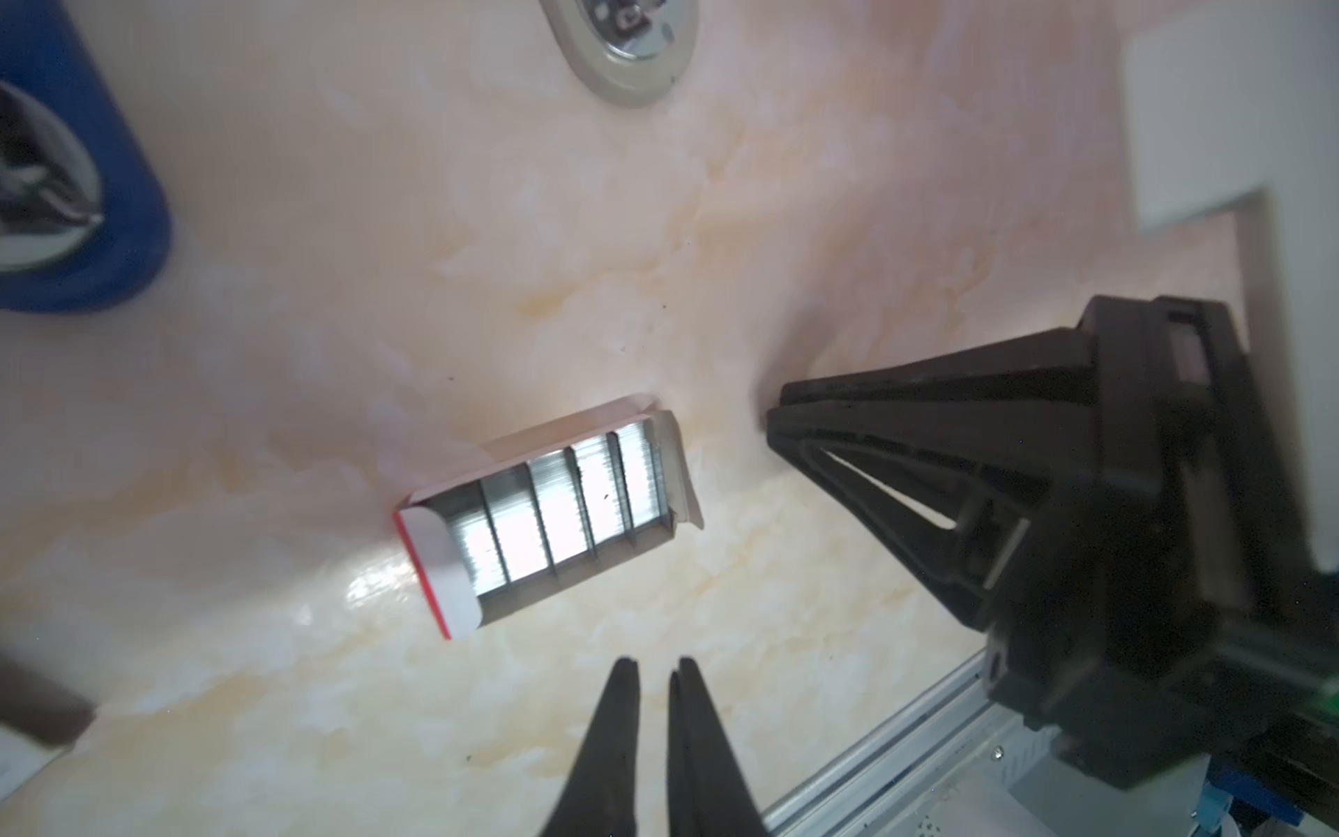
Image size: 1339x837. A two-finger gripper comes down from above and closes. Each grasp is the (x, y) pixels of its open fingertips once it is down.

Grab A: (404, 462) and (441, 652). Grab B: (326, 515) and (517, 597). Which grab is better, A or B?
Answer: A

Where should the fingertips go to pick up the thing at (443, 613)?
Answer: [[373, 430], [557, 647]]

